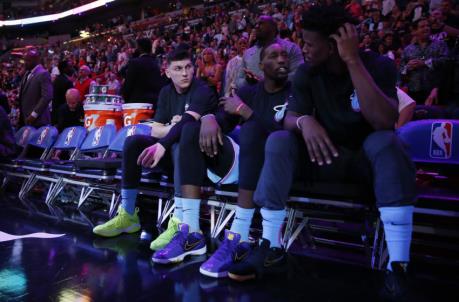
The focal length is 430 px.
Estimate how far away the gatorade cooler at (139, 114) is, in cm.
475.8
